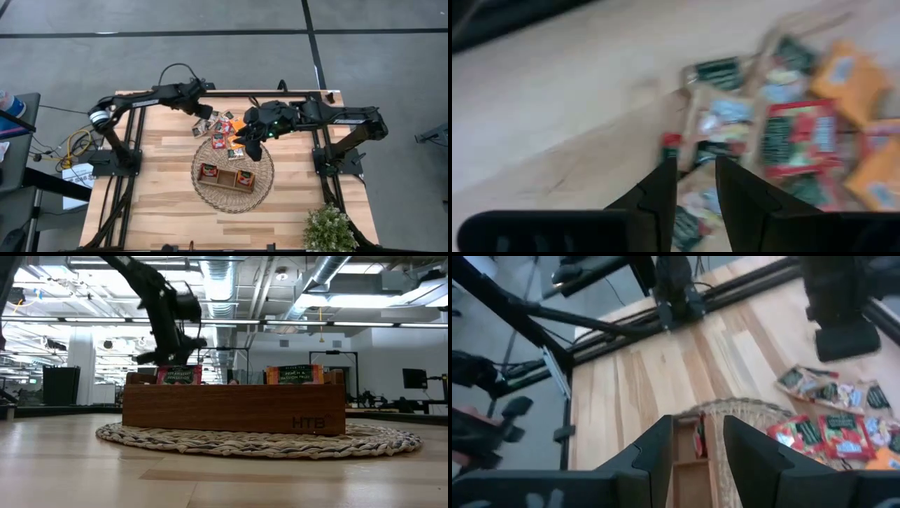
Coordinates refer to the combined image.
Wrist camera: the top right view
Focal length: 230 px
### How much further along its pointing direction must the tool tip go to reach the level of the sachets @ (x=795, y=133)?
9.7 centimeters.

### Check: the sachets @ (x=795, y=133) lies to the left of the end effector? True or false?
False.

